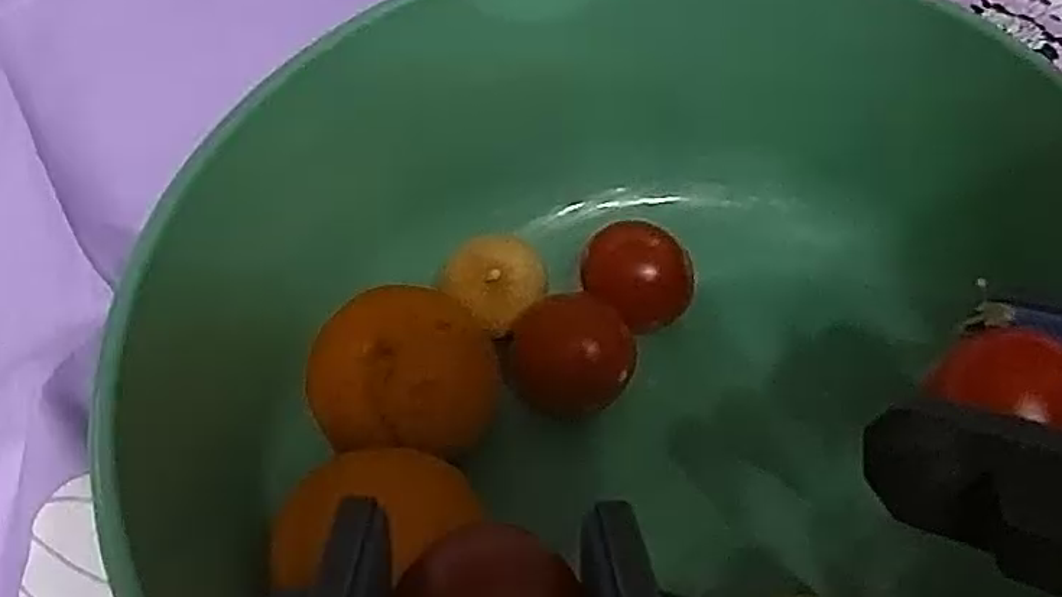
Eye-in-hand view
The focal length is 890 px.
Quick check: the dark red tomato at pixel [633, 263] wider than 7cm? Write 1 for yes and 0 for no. 0
